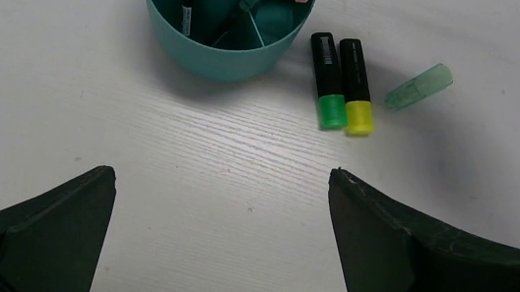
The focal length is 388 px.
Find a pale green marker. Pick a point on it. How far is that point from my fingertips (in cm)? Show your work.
Where the fingertips would meet: pixel (220, 175), depth ≈ 14.9 cm
Pale green marker: pixel (418, 87), depth ≈ 41.1 cm
Ahead = object depth - fingertip depth = 41.1 - 14.9 = 26.2 cm
Right of the fingertips ≈ 20.4 cm
Down from the fingertips ≈ -6.5 cm
Distance = √(ahead² + right² + down²) = √(26.2² + 20.4² + (-6.5)²) = 33.8 cm
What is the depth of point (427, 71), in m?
0.42
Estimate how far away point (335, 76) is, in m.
0.40
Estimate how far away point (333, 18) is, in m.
0.43
